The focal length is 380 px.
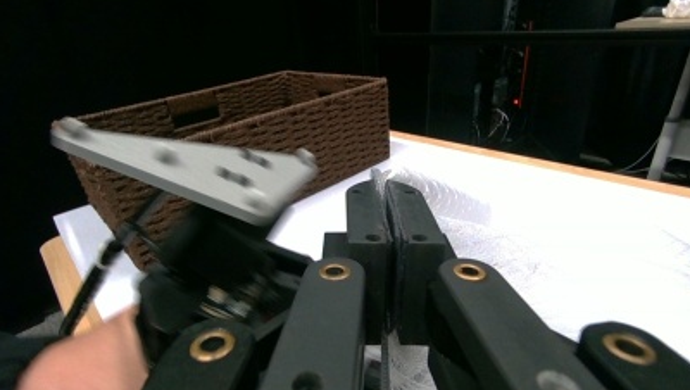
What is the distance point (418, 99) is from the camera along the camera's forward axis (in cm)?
157.0

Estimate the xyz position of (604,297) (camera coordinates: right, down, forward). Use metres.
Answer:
(0.191, 0.075, 0.271)

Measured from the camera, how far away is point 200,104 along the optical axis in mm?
615

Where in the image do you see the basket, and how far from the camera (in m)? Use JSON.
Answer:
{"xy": [328, 113], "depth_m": 0.474}

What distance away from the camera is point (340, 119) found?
1.608 feet

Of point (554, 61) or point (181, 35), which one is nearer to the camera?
point (181, 35)

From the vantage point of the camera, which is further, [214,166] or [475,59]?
[475,59]

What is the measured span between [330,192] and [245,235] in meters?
0.357

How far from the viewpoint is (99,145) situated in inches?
4.83

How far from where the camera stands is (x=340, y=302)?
6.2 cm

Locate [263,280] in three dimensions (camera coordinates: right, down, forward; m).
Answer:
(-0.038, 0.040, 0.175)

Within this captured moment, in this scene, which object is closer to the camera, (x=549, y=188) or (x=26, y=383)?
(x=26, y=383)

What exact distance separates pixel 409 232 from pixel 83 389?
17.1cm

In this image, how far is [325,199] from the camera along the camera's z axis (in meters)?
0.484

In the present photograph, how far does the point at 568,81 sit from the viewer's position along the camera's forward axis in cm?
155.5

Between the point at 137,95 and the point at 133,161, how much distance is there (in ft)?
3.314

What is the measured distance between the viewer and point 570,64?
60.52 inches

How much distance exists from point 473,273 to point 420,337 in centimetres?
2.2
